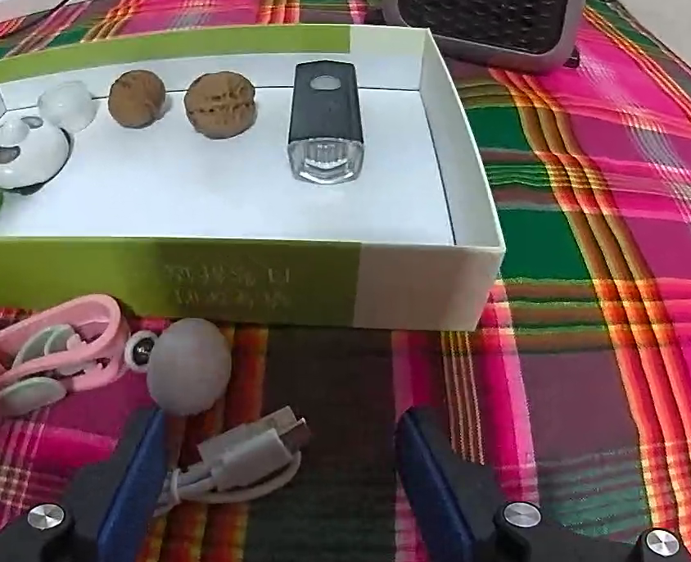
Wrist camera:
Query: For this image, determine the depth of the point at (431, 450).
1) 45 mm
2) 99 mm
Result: 2) 99 mm
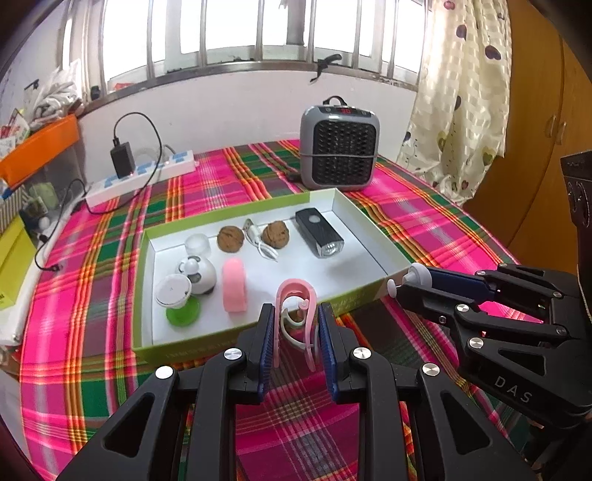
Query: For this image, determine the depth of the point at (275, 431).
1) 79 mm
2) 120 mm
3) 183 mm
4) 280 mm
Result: 2) 120 mm
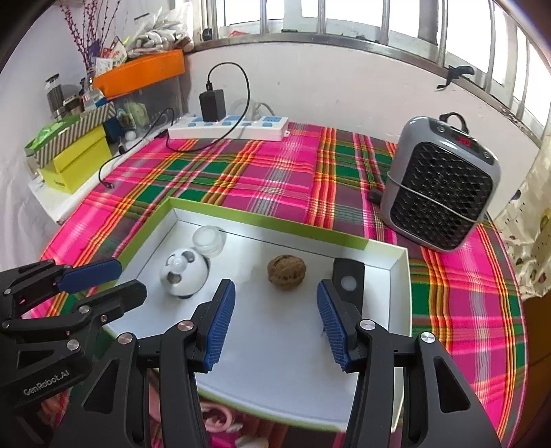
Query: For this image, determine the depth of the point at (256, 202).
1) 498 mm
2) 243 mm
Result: 2) 243 mm
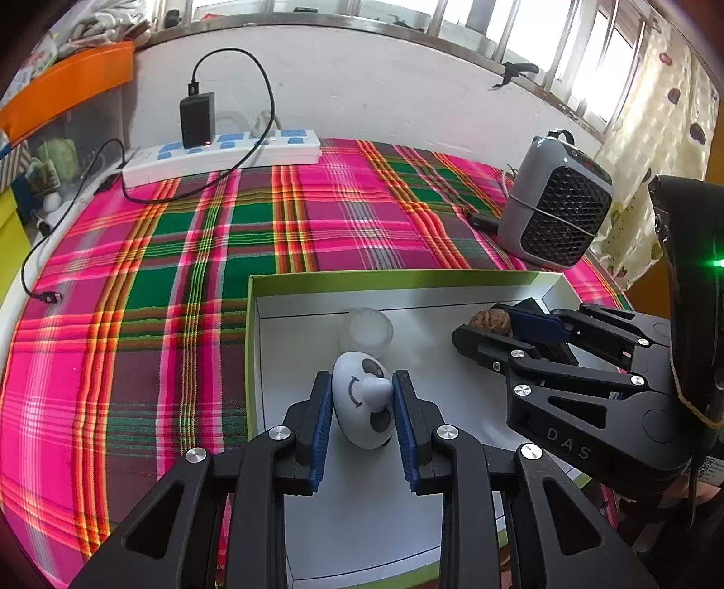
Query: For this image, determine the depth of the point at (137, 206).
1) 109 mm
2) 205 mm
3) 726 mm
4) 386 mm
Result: 2) 205 mm
